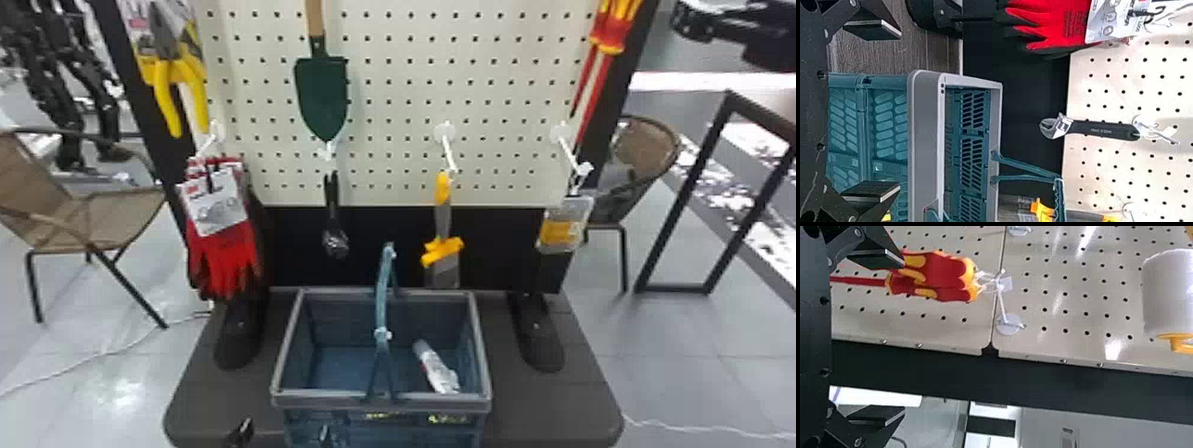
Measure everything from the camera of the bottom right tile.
- What's the z-distance of the hook located at (x=997, y=283) from the camera?
A) 0.121 meters
B) 0.550 meters
C) 0.332 meters
D) 0.201 meters
- D
- Find the depth of the point at (x=978, y=425).
A) 3.690 meters
B) 6.451 meters
- A
- Which one's further back, the point at (x=923, y=393) or the point at (x=1101, y=243)?
A) the point at (x=923, y=393)
B) the point at (x=1101, y=243)
- B
- How far from the point at (x=846, y=382) is the hook located at (x=997, y=283)?
A) 0.519 meters
B) 0.363 meters
C) 0.177 meters
D) 0.254 meters
- D
- What's the distance to the point at (x=945, y=338) from the camera position?
A) 0.530 meters
B) 0.269 meters
- B
